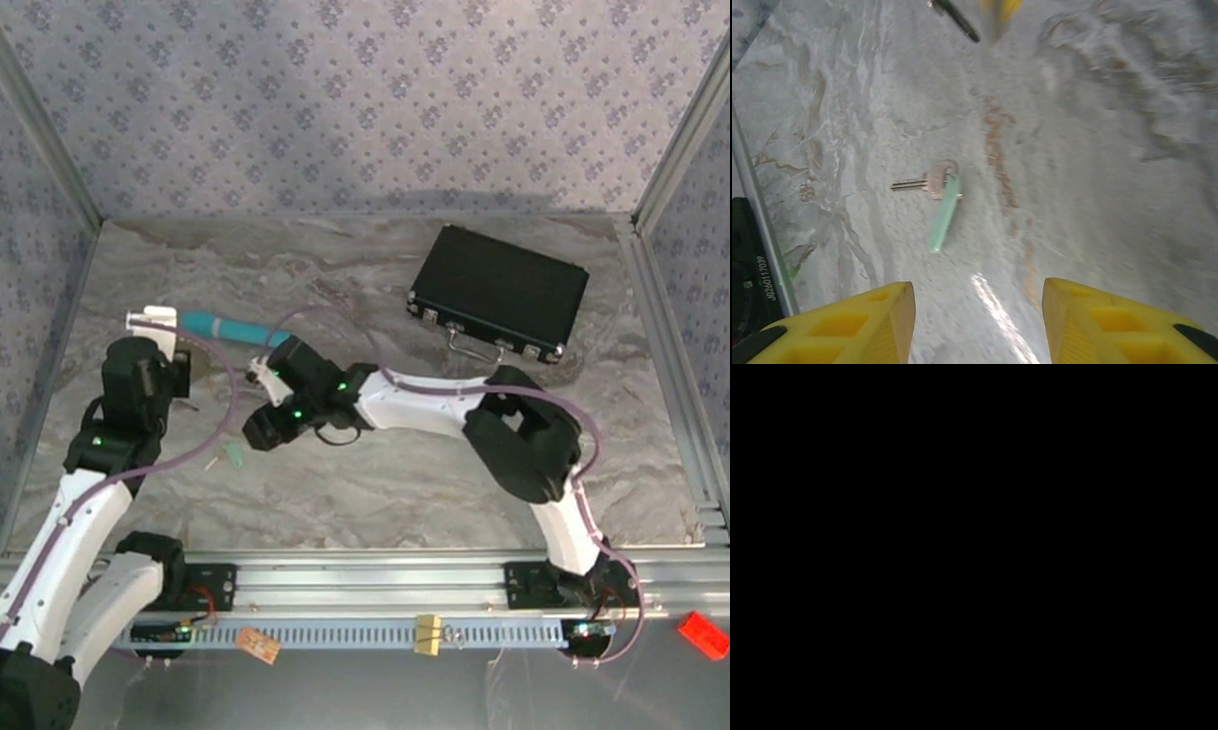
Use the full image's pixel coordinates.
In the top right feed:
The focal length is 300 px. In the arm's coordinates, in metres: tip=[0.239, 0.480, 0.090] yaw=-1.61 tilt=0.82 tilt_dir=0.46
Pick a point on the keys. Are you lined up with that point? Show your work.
Keys: at (937, 177)
Where the gripper would land if it went straight down: (1040, 280)
Gap right in the image ≈ -0.062 m
Gap up in the image ≈ 0.063 m
Image right, in the arm's axes = (cos(yaw), sin(yaw)) = (cos(-1.61), sin(-1.61)) = (-0.039, -0.999)
Image up, in the arm's axes = (-sin(yaw), cos(yaw)) = (0.999, -0.039)
Move = gap right * image right + gap up * image up = -0.062 * (-0.039, -0.999) + 0.063 * (0.999, -0.039) = (0.065, 0.059) m
Goal = tip + move = (0.239, 0.480) + (0.065, 0.059) = (0.304, 0.539) m
Length of the move = sqrt(0.065^2 + 0.059^2) = 0.088 m
Lined up (within 0.02 m)? 0.088 >= 0.02, so no
